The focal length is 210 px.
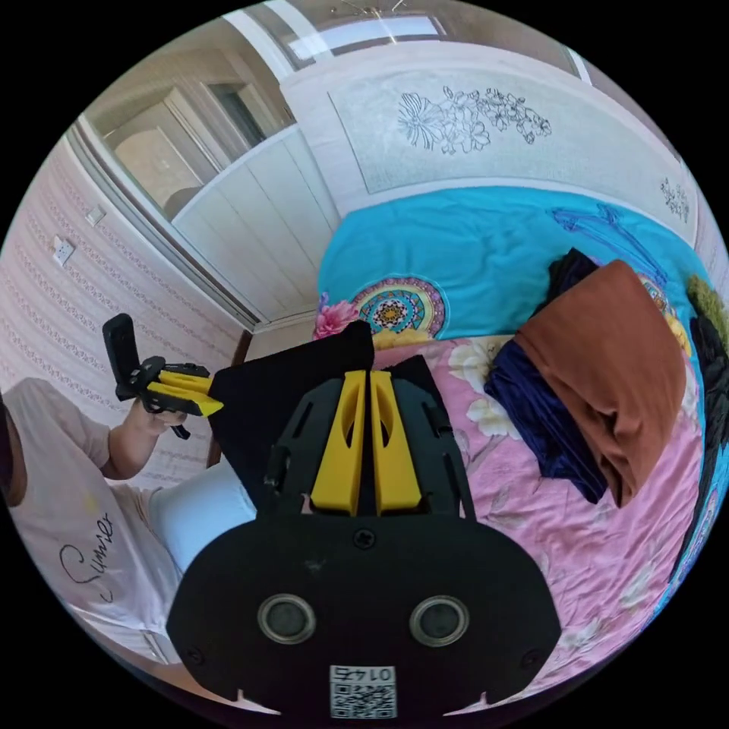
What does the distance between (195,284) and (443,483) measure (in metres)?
1.528

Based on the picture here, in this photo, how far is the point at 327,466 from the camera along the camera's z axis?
0.068m

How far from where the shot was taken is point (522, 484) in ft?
0.702

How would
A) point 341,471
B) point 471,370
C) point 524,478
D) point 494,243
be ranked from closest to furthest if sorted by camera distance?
point 341,471
point 524,478
point 471,370
point 494,243

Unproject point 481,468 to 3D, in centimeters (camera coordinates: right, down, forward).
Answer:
(15.4, 12.7, 24.2)

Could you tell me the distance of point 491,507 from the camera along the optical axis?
217 millimetres

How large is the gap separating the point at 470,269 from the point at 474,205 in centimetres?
26.7

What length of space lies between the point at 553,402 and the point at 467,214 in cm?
50.8

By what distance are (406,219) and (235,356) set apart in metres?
1.360

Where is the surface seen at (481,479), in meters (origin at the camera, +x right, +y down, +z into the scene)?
(0.153, 0.141, 0.236)

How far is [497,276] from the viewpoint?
35.9cm

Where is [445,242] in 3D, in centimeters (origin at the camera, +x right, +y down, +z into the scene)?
(19.2, -30.9, 43.3)

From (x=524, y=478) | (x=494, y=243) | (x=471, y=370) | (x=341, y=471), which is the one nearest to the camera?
(x=341, y=471)

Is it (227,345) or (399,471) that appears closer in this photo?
(399,471)

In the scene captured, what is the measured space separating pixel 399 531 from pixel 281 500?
3.7 centimetres

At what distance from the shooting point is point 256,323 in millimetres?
1394

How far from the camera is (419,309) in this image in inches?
15.49

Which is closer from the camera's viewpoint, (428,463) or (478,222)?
(428,463)

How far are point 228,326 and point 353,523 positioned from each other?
158.6cm

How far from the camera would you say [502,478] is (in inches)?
8.99

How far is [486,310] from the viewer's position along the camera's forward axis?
1.125 feet

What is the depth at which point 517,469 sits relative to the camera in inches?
8.88

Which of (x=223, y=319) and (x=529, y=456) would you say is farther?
(x=223, y=319)
